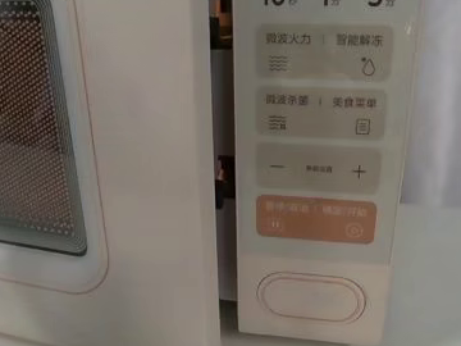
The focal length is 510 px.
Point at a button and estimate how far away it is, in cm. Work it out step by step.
Position in the image: (311, 297)
Endpoints: (257, 291), (365, 302)
Size in pixels = sqrt((365 - 257)**2 + (302 - 291)**2) = 109 px
Actual size ~ 5.7 cm
Distance from the camera = focal length * actual size / size in pixels = 510 * 5.7 / 109 = 26.7 cm
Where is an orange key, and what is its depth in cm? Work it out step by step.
Position in the image: (319, 221)
Endpoints: (257, 215), (375, 223)
Size in pixels = sqrt((375 - 257)**2 + (223 - 215)**2) = 118 px
Actual size ~ 5.8 cm
Distance from the camera = focal length * actual size / size in pixels = 510 * 5.8 / 118 = 25.1 cm
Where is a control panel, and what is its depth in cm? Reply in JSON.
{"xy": [319, 101], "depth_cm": 22.4}
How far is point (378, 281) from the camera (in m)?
0.26
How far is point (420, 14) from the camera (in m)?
0.20
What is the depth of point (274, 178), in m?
0.24
